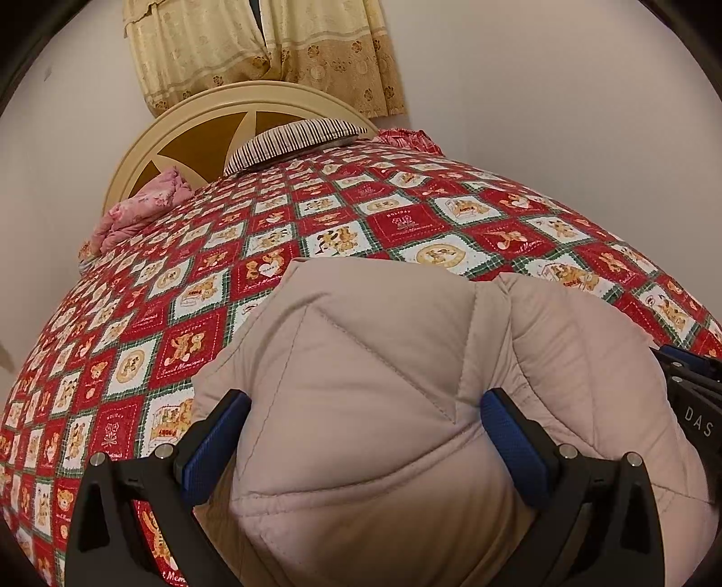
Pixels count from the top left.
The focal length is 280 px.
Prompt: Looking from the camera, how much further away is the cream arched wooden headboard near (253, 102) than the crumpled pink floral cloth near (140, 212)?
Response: 0.23 m.

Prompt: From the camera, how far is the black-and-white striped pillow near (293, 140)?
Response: 0.87 m.

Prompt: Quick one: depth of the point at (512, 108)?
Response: 1.07 m.

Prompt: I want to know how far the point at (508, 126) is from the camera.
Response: 1.17 m.

